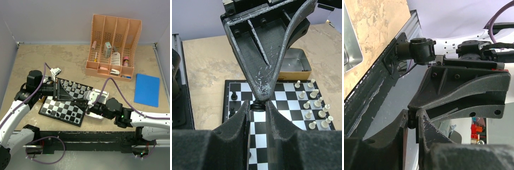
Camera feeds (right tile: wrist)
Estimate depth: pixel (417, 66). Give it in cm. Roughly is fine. 76
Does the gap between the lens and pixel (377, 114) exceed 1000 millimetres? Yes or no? No
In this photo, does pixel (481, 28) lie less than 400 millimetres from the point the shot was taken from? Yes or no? No
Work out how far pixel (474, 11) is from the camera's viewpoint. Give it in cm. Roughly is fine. 69
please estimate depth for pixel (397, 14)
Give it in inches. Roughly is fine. 23
